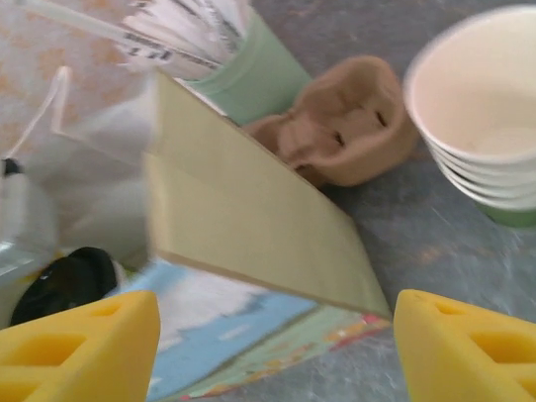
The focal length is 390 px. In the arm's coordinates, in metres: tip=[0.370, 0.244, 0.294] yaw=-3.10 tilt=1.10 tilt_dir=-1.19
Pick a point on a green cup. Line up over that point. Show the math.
Green cup: at (258, 85)
Spot straight below the gripper: (475, 365)
Error right in the image ≈ -0.123 m
Error up in the image ≈ 0.250 m
Image right, in the arm's axes = (cos(yaw), sin(yaw)) = (cos(-3.10), sin(-3.10)) = (-0.999, -0.042)
Image up, in the arm's axes = (-sin(yaw), cos(yaw)) = (0.042, -0.999)
Move = error right * image right + error up * image up = -0.123 * (-0.999, -0.042) + 0.250 * (0.042, -0.999) = (0.133, -0.245) m
Goal = tip + move = (0.370, 0.244) + (0.133, -0.245) = (0.503, -0.001) m
Distance to move = sqrt(0.133^2 + (-0.245)^2) = 0.279 m
Already lined up (within 0.02 m)? 0.279 >= 0.02, so no
